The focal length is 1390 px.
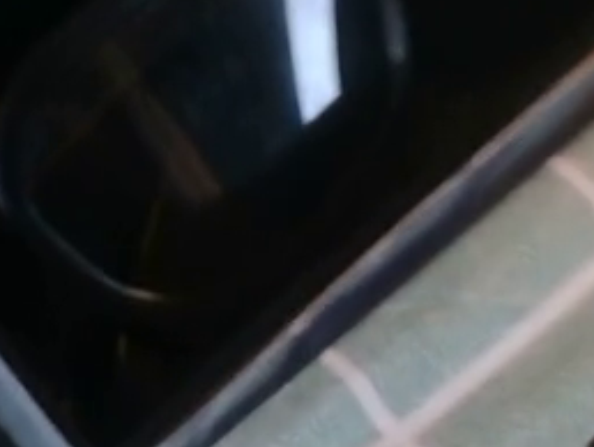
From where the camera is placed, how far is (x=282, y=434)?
17.8 cm

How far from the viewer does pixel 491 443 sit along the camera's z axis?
0.599ft

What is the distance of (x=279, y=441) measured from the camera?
17.8cm

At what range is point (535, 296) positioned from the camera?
19.1 centimetres

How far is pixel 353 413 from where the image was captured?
0.594 ft

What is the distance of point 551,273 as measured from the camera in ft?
0.633

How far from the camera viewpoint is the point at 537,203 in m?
0.197

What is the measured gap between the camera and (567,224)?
196 millimetres

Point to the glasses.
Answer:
(224, 118)
